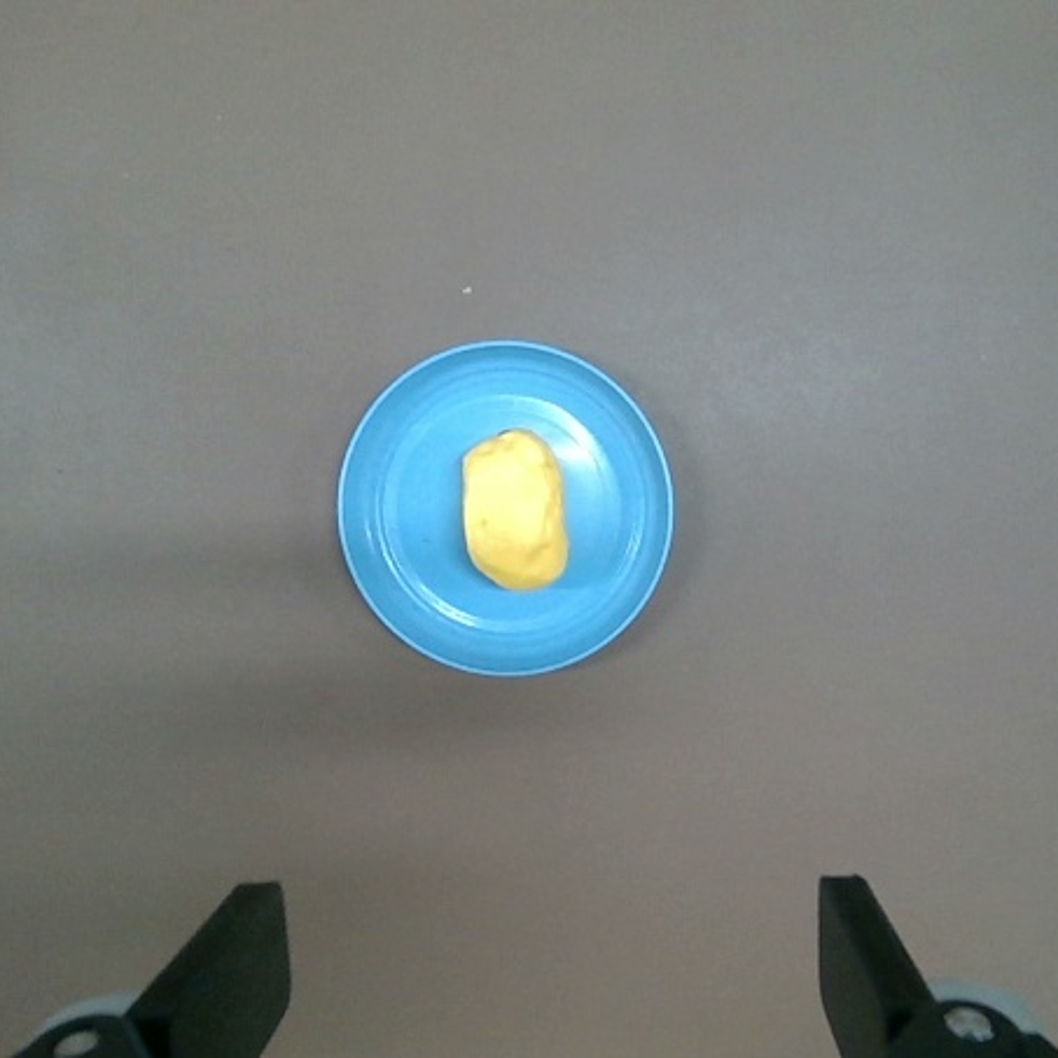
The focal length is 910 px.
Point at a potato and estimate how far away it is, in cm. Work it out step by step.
Location: (517, 510)
Edges: (516, 430), (516, 589)
Apparent span = 589 - 430 = 159 px
True span ≈ 9.0 cm
Distance from the camera = focal length × true span / apparent span = 910 × 9.0 / 159 = 51.5 cm
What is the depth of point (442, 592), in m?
0.550
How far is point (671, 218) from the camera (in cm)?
53.4
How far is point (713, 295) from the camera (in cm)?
54.0
